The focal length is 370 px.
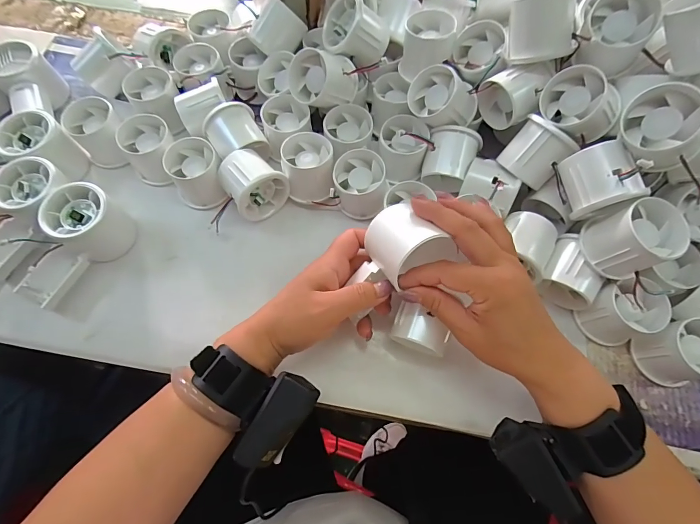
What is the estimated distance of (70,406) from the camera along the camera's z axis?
0.605 meters

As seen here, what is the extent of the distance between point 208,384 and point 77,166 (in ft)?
0.993

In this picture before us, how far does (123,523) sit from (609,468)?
0.317 meters

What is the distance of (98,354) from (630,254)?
45.8cm

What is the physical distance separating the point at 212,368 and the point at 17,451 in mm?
478

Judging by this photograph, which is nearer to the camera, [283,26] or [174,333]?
[174,333]

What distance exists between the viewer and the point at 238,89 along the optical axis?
1.458 feet

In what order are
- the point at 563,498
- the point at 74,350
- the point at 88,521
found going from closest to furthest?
1. the point at 88,521
2. the point at 563,498
3. the point at 74,350

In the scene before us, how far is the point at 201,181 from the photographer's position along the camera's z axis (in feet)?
1.200

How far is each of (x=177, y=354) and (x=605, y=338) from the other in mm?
403

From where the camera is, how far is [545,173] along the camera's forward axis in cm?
34.5

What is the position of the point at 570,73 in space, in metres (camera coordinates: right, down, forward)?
(0.191, -0.164, 0.320)

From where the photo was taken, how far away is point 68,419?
0.603 meters

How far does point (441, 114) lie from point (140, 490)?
0.399 meters

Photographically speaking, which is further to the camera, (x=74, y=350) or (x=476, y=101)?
(x=476, y=101)

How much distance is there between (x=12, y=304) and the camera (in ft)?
1.140

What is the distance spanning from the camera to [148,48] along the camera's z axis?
411 mm

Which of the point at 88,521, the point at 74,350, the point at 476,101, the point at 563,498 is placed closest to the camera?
the point at 88,521

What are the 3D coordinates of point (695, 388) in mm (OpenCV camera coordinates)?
(319, 117, 339)

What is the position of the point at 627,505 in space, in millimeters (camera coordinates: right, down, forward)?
(184, 161, 243)

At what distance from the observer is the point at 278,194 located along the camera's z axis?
389mm

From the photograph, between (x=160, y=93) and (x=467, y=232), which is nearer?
(x=467, y=232)

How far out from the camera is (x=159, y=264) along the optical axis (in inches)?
14.56
